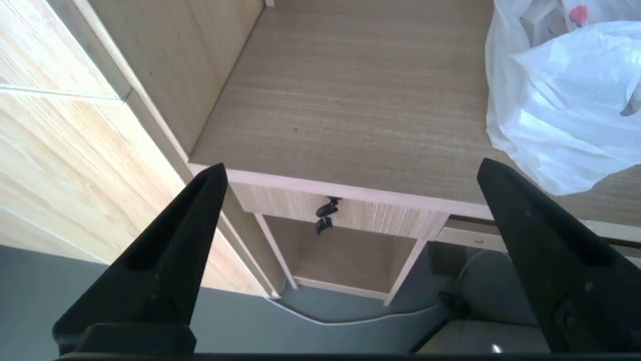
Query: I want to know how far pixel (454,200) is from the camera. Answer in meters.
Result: ~0.351 m
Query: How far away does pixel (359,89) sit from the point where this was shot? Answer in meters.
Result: ~0.438 m
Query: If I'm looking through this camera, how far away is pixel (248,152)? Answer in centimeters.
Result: ~39.2 cm
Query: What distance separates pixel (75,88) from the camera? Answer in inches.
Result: ~11.3 in
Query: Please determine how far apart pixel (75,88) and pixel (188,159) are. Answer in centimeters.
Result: ~13.2 cm
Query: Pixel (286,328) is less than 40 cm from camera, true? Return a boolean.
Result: False
